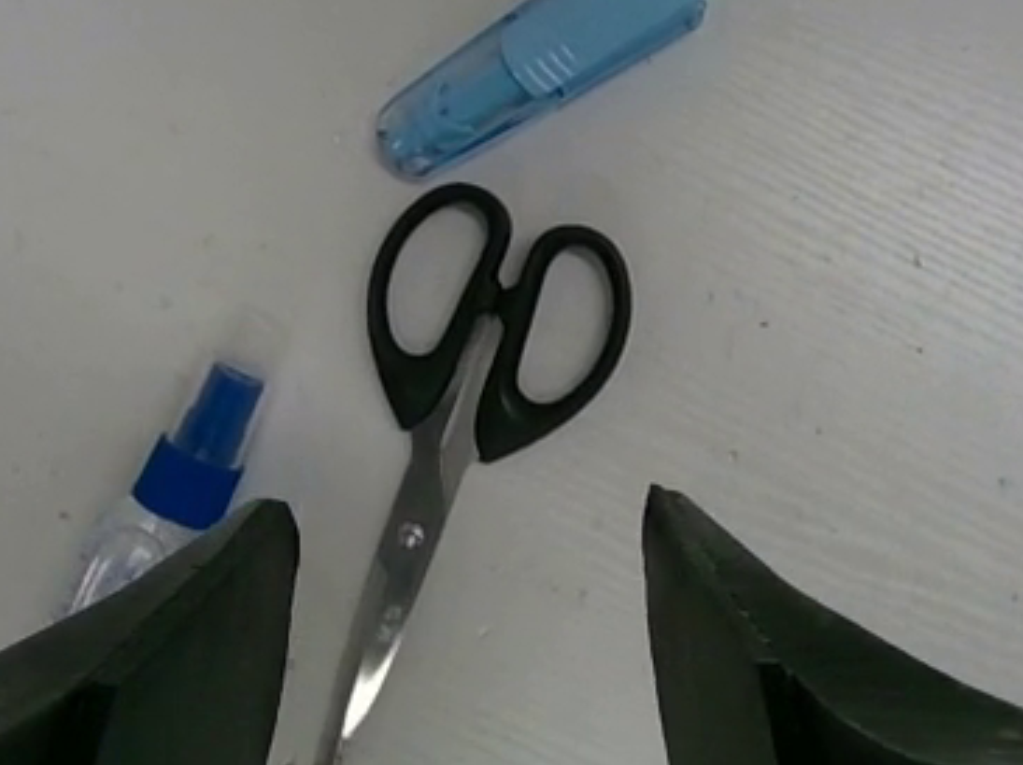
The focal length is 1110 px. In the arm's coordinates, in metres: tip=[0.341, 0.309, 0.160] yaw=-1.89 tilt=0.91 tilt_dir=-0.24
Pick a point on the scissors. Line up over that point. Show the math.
Scissors: at (455, 424)
Where the gripper would land: (543, 470)
Offset right in the picture ~ -0.021 m
Offset up in the picture ~ 0.012 m
Picture right, in the arm's axes = (cos(yaw), sin(yaw)) = (cos(-1.89), sin(-1.89)) = (-0.314, -0.949)
Picture up, in the arm's axes = (-sin(yaw), cos(yaw)) = (0.949, -0.314)
Move = offset right * picture right + offset up * picture up = -0.021 * (-0.314, -0.949) + 0.012 * (0.949, -0.314) = (0.018, 0.016) m
Goal = tip + move = (0.341, 0.309) + (0.018, 0.016) = (0.359, 0.325) m
Length of the move = sqrt(0.018**2 + 0.016**2) = 0.024 m
Lined up to begin with (within 0.02 m)? 0.024 >= 0.02, so no
